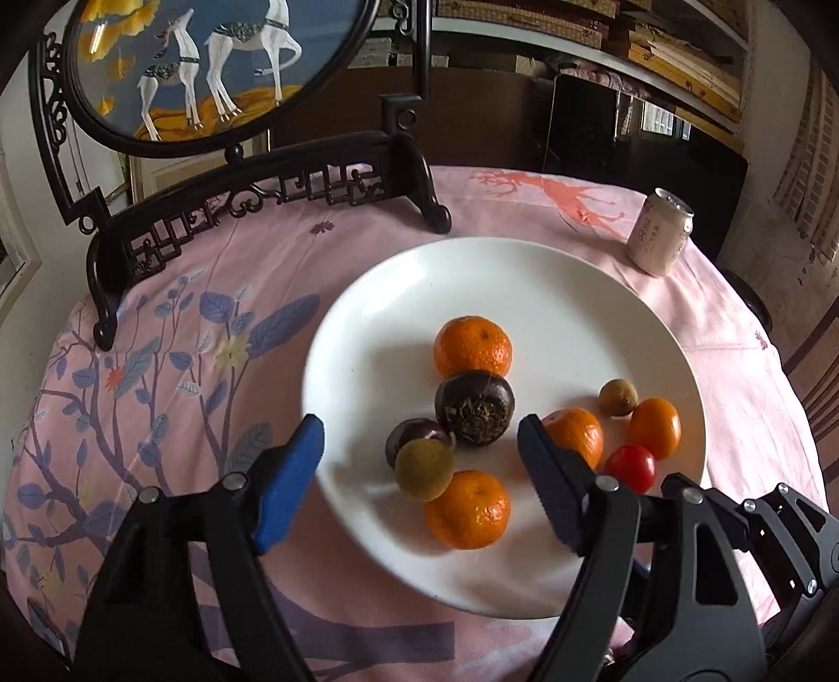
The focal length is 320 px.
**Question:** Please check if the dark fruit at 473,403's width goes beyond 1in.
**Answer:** yes

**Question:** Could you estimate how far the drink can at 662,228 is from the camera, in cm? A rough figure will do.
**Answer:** 26cm

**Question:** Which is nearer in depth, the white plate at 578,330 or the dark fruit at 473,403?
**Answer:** the dark fruit

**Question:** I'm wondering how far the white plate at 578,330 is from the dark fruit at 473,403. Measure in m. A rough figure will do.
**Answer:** 0.13m

